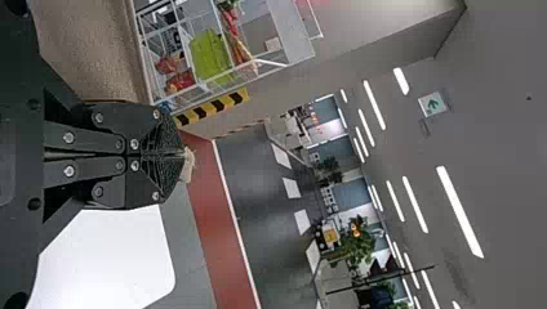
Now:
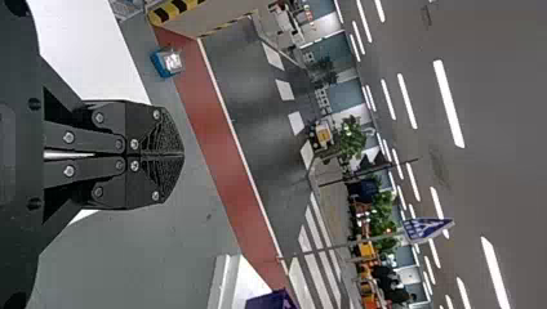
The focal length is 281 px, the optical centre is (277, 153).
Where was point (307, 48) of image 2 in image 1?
[313, 148]
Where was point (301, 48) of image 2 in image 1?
[307, 148]
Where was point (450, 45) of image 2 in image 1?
[451, 154]
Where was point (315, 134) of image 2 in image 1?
[321, 234]
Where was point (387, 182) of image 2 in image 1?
[402, 291]
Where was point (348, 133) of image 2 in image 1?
[356, 234]
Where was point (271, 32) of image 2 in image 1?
[280, 135]
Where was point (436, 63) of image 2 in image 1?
[439, 169]
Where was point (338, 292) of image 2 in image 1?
out of view
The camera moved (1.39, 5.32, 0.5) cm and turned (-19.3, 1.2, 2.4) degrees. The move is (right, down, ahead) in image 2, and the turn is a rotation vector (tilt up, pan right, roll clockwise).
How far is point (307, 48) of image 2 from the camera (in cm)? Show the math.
In image 1: (313, 148)
Lens distortion: small
Without the rotation = (313, 148) rotated by (19.3, -1.2, -2.4) degrees = (307, 48)
Parallax in x = 307 - 307 = 0 px, too small to triangulate
Estimated depth: about 1181.2 cm
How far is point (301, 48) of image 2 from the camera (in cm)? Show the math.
In image 1: (307, 148)
Lens distortion: small
Without the rotation = (307, 148) rotated by (19.3, -1.2, -2.4) degrees = (300, 48)
Parallax in x = 300 - 301 = -1 px, too small to triangulate
Estimated depth: about 1189.3 cm
